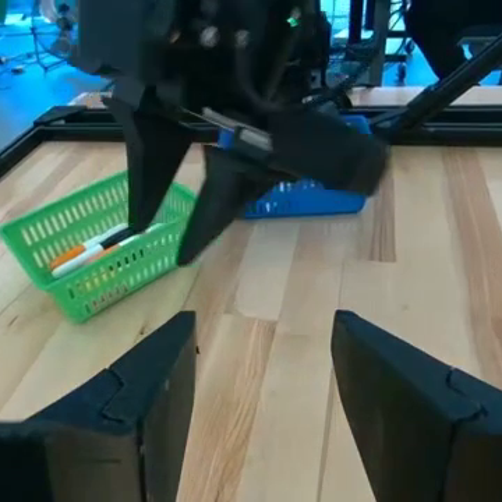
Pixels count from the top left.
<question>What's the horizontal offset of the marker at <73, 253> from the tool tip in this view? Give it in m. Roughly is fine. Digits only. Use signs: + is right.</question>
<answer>-0.15</answer>
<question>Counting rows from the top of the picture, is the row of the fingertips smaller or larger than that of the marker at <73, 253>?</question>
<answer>larger</answer>
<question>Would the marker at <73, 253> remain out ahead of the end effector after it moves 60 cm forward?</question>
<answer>no</answer>
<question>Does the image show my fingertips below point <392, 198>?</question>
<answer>yes</answer>
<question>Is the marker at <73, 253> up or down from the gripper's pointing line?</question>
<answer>down</answer>
